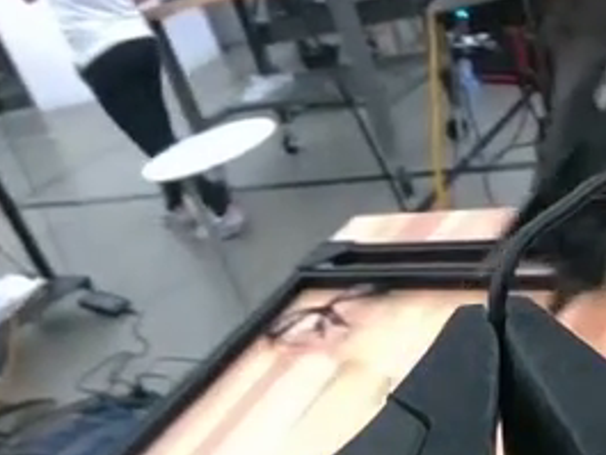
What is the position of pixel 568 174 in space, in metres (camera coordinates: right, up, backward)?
(0.101, 0.020, -0.270)

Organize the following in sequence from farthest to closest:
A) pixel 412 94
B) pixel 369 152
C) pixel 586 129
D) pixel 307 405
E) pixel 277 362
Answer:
1. pixel 369 152
2. pixel 412 94
3. pixel 277 362
4. pixel 307 405
5. pixel 586 129

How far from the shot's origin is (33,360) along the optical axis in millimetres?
2968

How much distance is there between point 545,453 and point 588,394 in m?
0.011

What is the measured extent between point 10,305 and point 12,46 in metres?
3.462

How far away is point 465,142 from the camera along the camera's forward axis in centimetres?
325.9

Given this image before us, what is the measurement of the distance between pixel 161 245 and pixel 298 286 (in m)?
2.753

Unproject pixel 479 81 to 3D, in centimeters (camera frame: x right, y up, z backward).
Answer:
(91.3, 75.9, -373.7)

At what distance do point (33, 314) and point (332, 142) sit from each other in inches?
70.66

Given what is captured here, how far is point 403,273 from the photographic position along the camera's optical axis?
2.773ft

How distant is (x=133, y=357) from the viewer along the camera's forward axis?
2.692 m

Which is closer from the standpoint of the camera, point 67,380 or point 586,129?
point 586,129

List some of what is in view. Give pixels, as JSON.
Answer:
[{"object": "cord", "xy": [501, 300]}]

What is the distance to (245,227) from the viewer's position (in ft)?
11.290

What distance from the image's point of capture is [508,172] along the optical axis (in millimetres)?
2798

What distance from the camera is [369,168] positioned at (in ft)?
11.654

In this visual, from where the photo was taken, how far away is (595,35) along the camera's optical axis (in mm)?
269

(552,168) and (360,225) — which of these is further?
(360,225)
